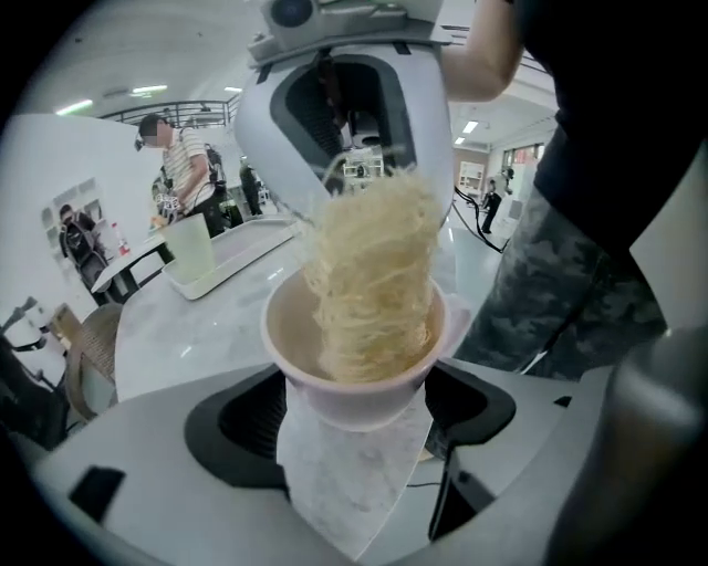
[request] Pick the nearer of the spot at x=321, y=182 and the spot at x=199, y=259.
[reply] The spot at x=321, y=182.
[request] Please tell me the depth of the spot at x=448, y=264 as seen from the camera. (in inches) No need to be exact.
[reply] 11 inches.
[request] Taking the spot at x=418, y=179 as the closer one, how much farther is the spot at x=254, y=316 (inches)? No need to be exact.
[reply] 6 inches.
